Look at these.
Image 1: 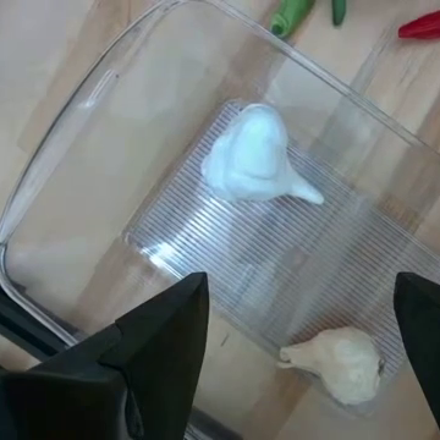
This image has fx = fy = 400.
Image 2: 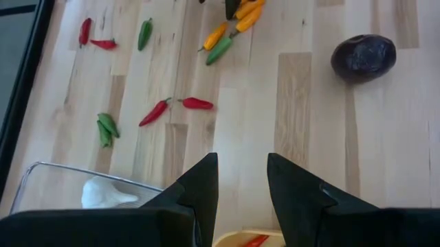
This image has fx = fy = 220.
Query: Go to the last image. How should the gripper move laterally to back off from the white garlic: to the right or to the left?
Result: Right.
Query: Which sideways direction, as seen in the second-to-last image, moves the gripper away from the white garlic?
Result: Left.
